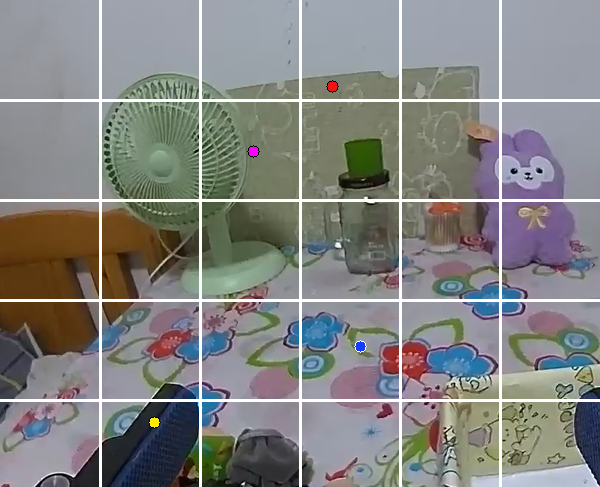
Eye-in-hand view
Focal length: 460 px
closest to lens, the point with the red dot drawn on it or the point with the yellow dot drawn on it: the point with the yellow dot drawn on it
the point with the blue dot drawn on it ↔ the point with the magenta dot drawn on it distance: 42.7 cm
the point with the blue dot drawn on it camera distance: 48.2 cm
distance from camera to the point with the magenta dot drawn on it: 77.9 cm
